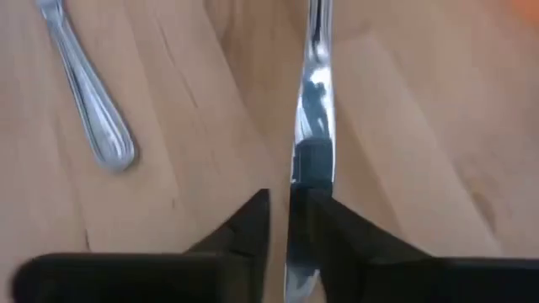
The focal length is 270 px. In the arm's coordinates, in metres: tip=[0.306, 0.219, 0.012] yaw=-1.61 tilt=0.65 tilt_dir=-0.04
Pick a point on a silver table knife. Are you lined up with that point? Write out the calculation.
Silver table knife: at (105, 130)
Going straight down, the gripper lands at: (288, 205)
Error right in the picture ~ -0.095 m
Error up in the picture ~ 0.038 m
Picture right, in the arm's axes = (cos(yaw), sin(yaw)) = (cos(-1.61), sin(-1.61)) = (-0.039, -0.999)
Picture up, in the arm's axes = (-sin(yaw), cos(yaw)) = (0.999, -0.039)
Move = error right * picture right + error up * picture up = -0.095 * (-0.039, -0.999) + 0.038 * (0.999, -0.039) = (0.042, 0.093) m
New position = tip + move = (0.306, 0.219) + (0.042, 0.093) = (0.348, 0.312) m
Distance to move = sqrt(0.042**2 + 0.093**2) = 0.102 m
Lined up (within 0.02 m)? 0.102 >= 0.02, so no
